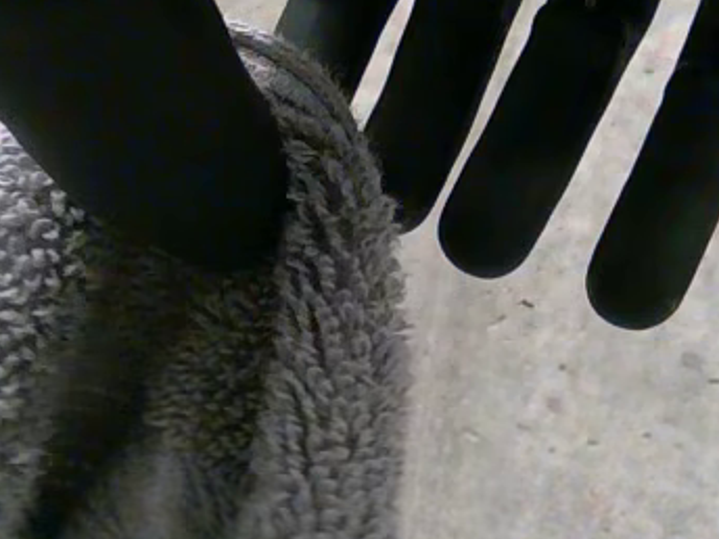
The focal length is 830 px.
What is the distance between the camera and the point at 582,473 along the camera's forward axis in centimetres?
58.7

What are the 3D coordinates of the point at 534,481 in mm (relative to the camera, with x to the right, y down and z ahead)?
(130, 158, 603)

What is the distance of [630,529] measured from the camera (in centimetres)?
57.3

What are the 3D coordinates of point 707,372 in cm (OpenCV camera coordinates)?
(23.5, 7.0, 54.7)

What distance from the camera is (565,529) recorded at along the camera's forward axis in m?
0.59

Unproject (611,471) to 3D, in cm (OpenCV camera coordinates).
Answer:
(18.0, 14.4, 57.7)

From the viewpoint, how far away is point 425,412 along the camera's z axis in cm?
63.6

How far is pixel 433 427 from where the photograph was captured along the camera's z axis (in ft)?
2.08

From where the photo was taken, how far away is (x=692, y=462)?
552 millimetres

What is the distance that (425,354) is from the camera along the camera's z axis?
2.069 ft

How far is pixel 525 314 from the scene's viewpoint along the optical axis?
599mm

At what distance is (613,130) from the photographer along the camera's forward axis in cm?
57.6
